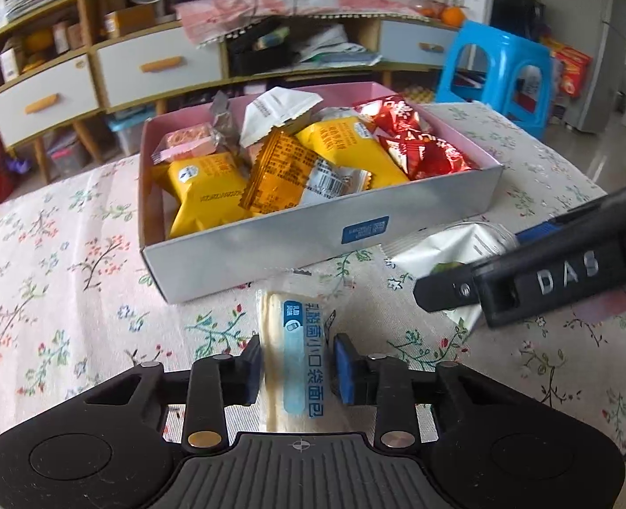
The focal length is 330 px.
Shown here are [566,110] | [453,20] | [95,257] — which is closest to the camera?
[95,257]

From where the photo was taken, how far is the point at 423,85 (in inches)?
51.82

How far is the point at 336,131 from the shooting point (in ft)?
0.77

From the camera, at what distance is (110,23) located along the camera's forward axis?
0.63m

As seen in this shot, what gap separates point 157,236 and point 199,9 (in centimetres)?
93.1

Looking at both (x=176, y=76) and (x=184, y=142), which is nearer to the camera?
(x=184, y=142)

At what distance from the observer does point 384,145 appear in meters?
0.23

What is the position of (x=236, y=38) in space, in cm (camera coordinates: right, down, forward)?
(-22.3, -64.9, 81.5)

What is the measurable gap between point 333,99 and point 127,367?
0.32 meters

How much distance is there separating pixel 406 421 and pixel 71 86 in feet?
3.57

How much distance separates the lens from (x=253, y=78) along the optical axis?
93.0 cm

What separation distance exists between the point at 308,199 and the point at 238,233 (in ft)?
0.16

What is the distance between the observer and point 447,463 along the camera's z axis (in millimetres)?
49

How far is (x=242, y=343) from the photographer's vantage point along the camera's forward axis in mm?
168

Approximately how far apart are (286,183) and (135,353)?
0.422 ft

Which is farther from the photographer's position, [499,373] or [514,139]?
[514,139]

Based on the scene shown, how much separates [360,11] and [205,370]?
1180 millimetres

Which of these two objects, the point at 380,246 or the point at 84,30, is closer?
the point at 380,246

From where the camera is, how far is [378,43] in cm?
98.3

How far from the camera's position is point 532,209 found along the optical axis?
10.27 inches

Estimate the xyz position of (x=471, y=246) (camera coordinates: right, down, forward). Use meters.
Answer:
(0.080, -0.004, 0.152)

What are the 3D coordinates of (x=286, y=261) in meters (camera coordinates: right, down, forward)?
(-0.015, 0.004, 0.191)

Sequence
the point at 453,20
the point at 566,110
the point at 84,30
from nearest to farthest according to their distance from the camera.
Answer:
1. the point at 84,30
2. the point at 453,20
3. the point at 566,110
